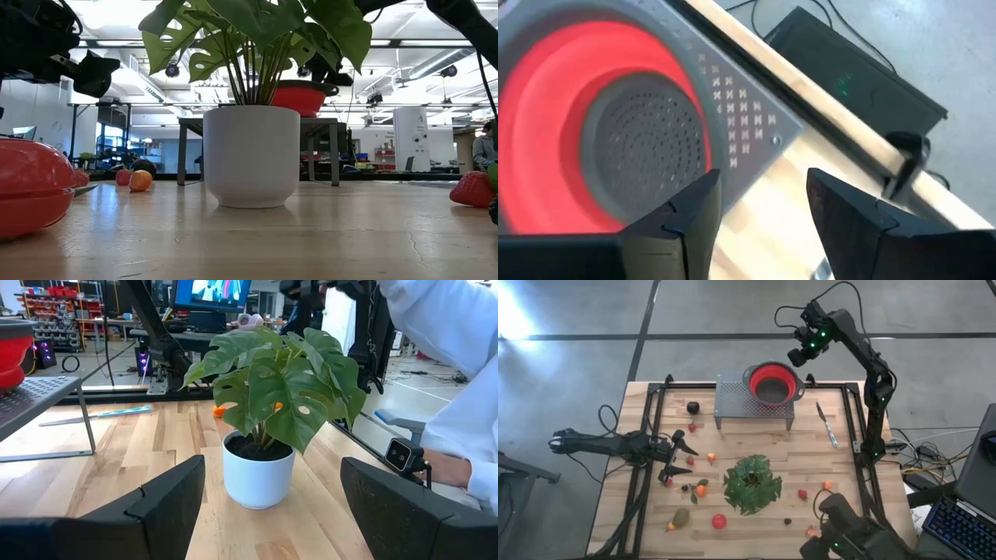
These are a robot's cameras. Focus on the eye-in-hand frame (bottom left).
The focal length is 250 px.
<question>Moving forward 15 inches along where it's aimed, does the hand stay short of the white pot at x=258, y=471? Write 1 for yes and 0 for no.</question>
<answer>0</answer>
